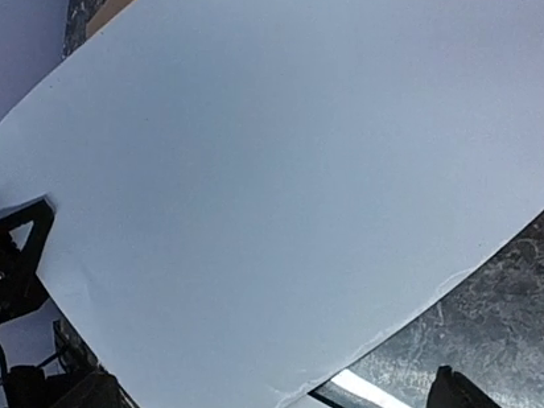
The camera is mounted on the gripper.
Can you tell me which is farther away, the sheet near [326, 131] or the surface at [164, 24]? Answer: The surface at [164, 24].
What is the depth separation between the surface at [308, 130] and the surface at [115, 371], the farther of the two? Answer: 3.9 centimeters.
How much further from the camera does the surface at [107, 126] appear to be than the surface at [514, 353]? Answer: 10.8 centimeters.
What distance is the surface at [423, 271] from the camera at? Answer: 22.4 centimeters.
